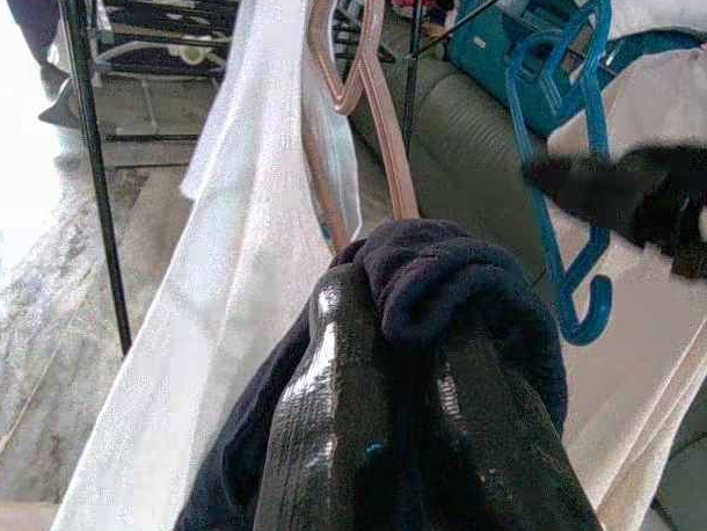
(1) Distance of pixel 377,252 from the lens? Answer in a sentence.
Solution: In camera coordinates, pixel 377,252 has a depth of 0.083 m.
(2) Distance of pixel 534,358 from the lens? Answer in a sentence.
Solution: In camera coordinates, pixel 534,358 has a depth of 0.077 m.
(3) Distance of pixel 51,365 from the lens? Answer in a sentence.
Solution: In camera coordinates, pixel 51,365 has a depth of 0.794 m.
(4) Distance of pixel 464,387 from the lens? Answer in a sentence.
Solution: In camera coordinates, pixel 464,387 has a depth of 0.060 m.
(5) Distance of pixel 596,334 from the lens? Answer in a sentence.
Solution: In camera coordinates, pixel 596,334 has a depth of 0.210 m.
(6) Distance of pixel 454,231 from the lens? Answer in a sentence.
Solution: In camera coordinates, pixel 454,231 has a depth of 0.086 m.
